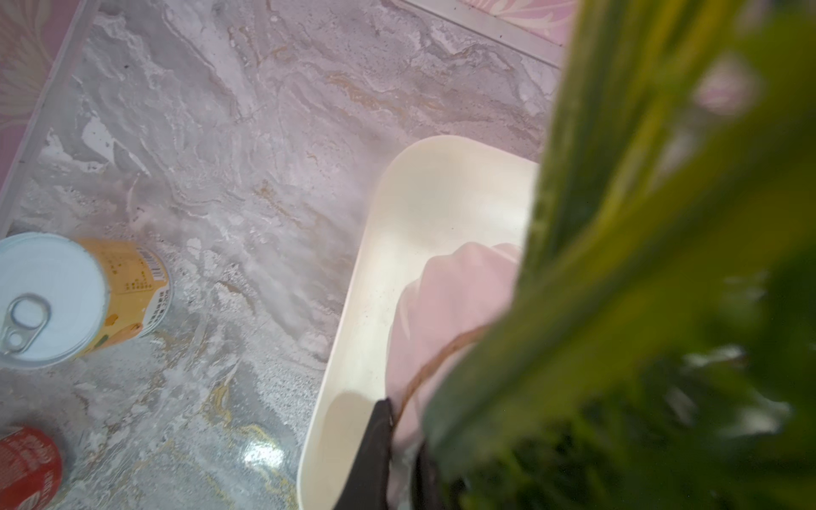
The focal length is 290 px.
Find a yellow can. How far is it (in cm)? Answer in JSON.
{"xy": [66, 300], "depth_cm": 17.1}
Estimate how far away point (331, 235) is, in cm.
25.0
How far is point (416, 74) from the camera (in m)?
0.265
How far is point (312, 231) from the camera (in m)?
0.248
